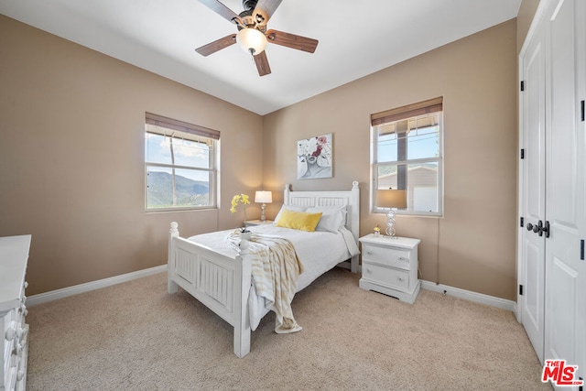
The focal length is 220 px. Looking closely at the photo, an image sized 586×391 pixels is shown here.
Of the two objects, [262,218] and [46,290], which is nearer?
[46,290]

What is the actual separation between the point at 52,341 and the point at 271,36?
3.10 m

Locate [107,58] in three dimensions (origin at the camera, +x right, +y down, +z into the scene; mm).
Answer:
(-2329, -1725, 2715)

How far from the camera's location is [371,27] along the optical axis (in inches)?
89.3

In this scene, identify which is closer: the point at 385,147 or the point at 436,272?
the point at 436,272

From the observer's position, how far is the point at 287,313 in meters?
1.83

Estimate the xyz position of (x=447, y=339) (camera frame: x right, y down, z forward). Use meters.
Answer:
(1.26, 1.17, 1.76)

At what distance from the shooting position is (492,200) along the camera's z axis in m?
2.27

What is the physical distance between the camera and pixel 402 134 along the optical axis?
298 centimetres

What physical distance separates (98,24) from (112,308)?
2.92m

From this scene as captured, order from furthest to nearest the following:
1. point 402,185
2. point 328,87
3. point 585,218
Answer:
1. point 328,87
2. point 402,185
3. point 585,218

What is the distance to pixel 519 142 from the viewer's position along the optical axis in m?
1.99

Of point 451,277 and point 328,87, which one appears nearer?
point 451,277

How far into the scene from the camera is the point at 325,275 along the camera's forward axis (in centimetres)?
313

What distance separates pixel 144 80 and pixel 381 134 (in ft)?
11.3

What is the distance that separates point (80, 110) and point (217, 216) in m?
2.24

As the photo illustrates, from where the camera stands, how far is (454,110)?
98.0 inches

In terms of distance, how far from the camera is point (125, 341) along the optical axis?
1738mm

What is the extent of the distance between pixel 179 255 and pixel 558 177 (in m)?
3.18

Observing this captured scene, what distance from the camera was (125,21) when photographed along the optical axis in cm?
220

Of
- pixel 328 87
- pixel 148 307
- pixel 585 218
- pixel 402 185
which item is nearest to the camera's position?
pixel 585 218

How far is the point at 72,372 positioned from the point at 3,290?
3.88 feet

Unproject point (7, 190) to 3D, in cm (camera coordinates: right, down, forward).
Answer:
(-284, -5, 215)
